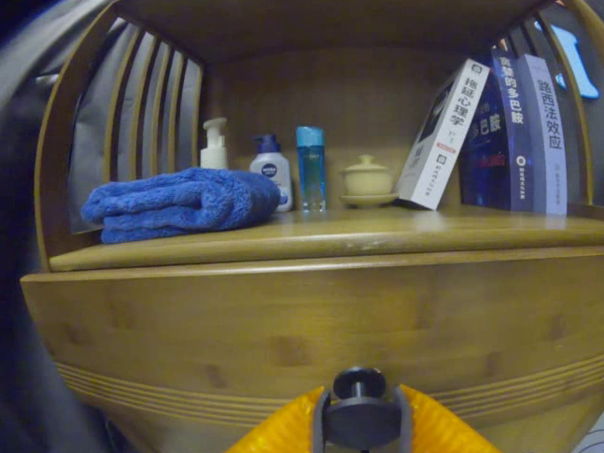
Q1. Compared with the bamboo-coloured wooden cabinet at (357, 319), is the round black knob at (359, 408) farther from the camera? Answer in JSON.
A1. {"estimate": false}

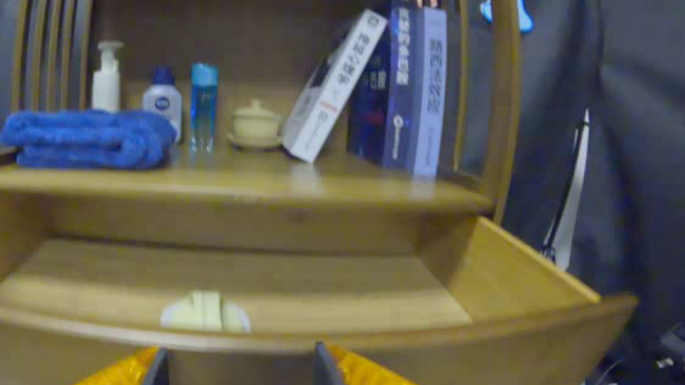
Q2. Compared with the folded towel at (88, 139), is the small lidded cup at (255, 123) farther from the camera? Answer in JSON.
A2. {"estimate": true}

